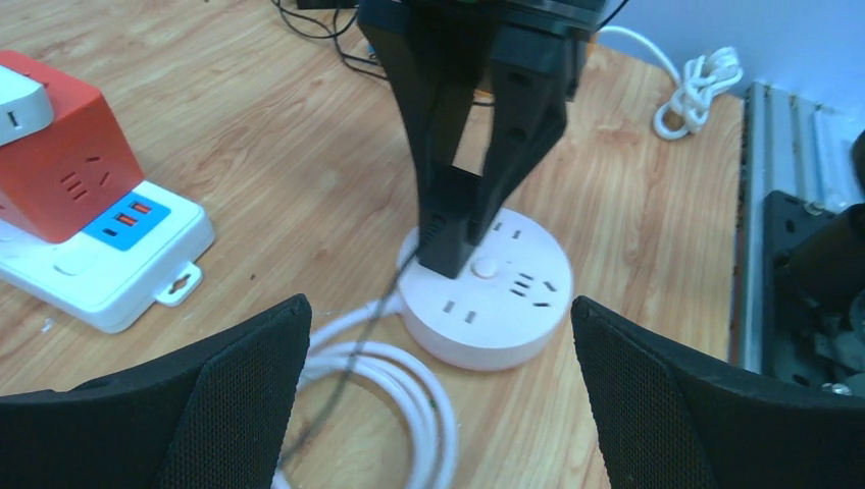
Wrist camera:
Question: The round white socket is the goal: which vertical direction on screen gets the plug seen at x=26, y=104 there?
Answer: Down.

Question: Seen in the photo, is the round white socket positioned left or right of the plug?
Answer: Right.

Question: Does a forward translation of 10 cm leave the gripper's fingertips short of the point level with the plug? Reply YES or NO.
Answer: NO.

